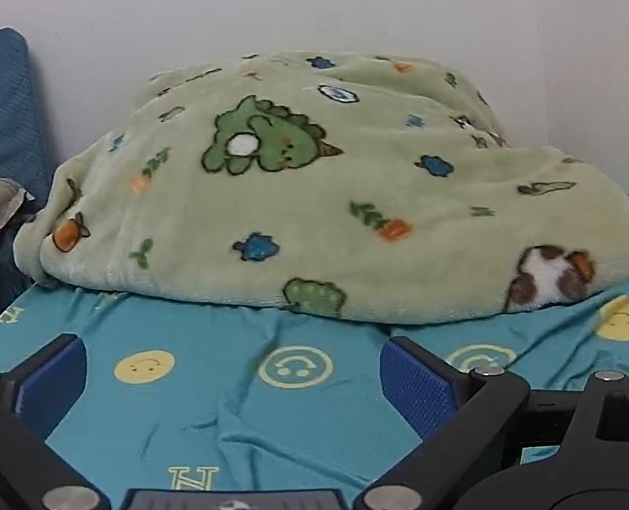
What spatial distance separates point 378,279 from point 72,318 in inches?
15.22

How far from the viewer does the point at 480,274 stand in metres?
0.56

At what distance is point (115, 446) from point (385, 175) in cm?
46.4

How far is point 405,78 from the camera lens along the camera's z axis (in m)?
1.03

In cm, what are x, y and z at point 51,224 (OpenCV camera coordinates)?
(-37.9, -4.0, 72.9)

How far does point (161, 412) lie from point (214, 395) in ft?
0.17

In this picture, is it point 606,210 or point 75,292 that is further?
point 75,292

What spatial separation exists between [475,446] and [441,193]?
2.085 ft

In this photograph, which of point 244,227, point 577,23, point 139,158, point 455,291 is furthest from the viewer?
point 577,23

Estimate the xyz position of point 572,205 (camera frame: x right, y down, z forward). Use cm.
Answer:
(31.0, -5.3, 60.0)

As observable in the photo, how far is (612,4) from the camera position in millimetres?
776

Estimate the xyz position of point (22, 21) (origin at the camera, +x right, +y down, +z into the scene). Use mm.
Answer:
(-721, -583, 1138)

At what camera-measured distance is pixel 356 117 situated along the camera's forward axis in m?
0.80

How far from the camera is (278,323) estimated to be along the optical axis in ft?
1.89

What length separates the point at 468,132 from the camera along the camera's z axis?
2.746 ft

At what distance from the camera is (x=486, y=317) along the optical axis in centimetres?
54.6

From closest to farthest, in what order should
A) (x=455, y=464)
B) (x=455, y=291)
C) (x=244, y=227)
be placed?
(x=455, y=464) → (x=455, y=291) → (x=244, y=227)

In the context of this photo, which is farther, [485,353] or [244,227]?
[244,227]

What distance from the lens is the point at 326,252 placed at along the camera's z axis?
0.62 metres

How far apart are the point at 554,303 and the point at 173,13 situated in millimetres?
1030

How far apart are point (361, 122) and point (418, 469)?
0.76m

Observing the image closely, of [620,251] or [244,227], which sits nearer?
[620,251]

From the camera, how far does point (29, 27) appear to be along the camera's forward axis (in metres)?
1.14
